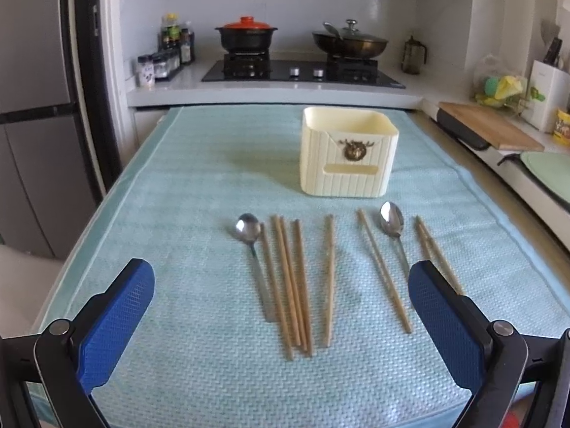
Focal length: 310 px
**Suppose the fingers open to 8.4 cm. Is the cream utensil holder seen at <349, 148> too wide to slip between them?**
Yes

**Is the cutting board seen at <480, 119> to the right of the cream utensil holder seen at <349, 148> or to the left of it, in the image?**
right

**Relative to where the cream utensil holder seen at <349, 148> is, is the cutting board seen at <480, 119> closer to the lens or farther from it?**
farther

